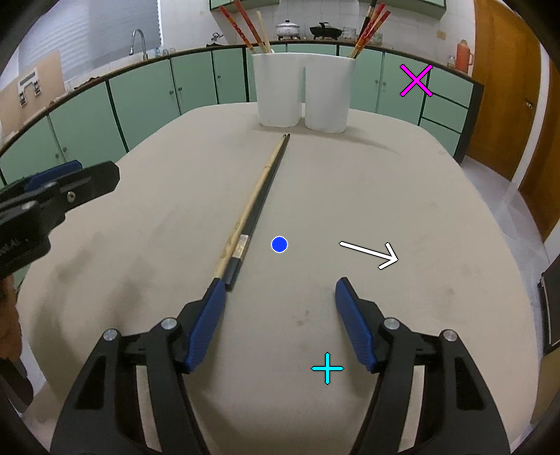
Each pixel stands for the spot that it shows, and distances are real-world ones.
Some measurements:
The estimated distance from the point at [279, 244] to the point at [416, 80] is 174 centimetres.
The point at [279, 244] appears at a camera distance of 15 centimetres.
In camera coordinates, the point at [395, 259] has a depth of 14 centimetres.
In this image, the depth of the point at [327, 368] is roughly 9 centimetres.
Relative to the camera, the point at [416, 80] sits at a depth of 105 centimetres.
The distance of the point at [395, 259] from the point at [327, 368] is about 9 centimetres.
